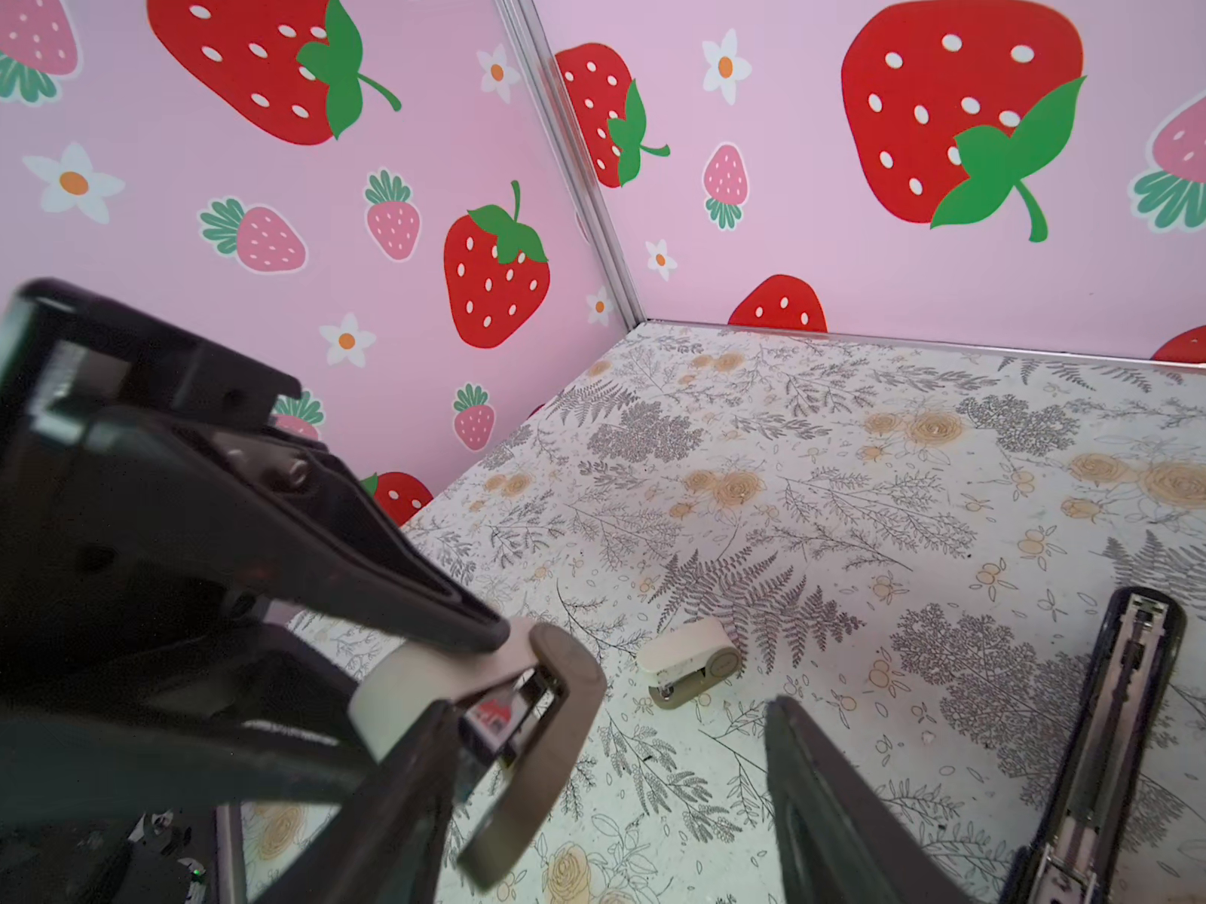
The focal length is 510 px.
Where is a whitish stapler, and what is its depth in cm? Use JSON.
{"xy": [687, 661], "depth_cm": 32.7}
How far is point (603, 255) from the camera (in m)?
0.833
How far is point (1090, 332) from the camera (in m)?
0.441
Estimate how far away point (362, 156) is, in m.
0.606
